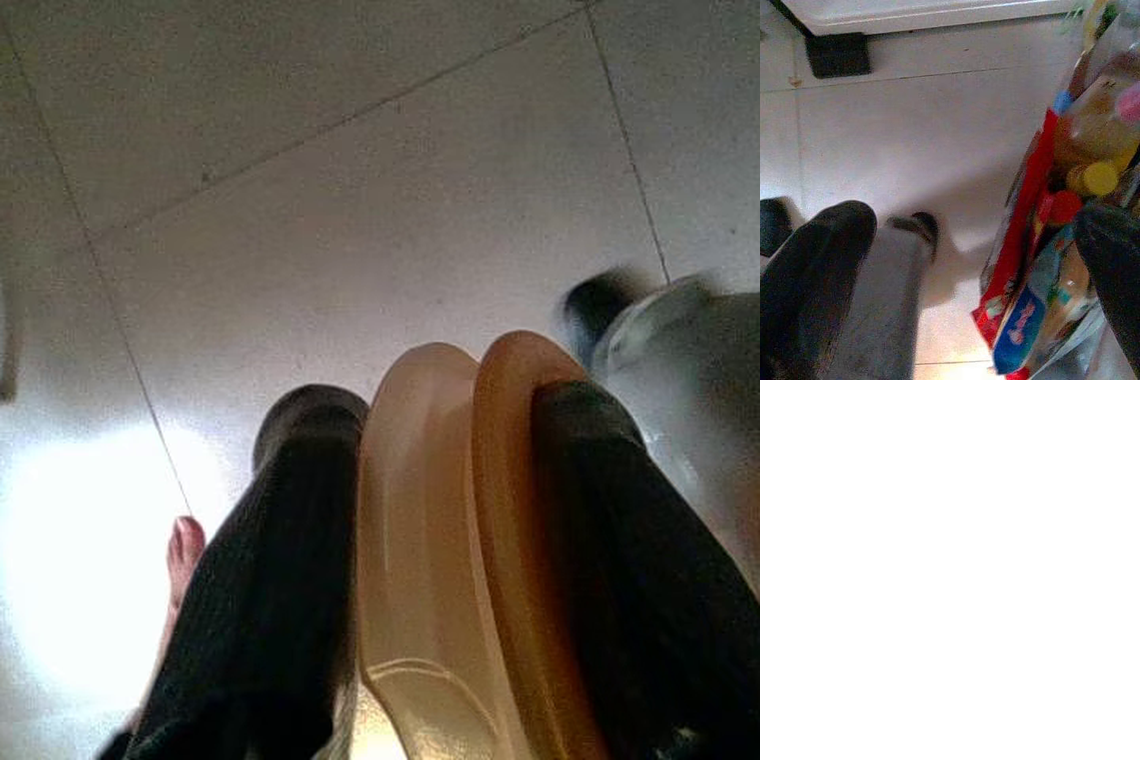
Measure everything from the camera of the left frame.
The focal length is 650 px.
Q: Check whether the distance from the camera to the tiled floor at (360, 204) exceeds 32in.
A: No
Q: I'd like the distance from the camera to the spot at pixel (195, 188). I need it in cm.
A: 70.4
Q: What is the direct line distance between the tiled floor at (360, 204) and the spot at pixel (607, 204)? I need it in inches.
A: 9.3
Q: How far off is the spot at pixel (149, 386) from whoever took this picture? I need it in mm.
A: 776
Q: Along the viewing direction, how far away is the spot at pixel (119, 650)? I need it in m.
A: 0.876
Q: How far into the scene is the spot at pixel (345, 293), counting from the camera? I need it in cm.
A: 66.7
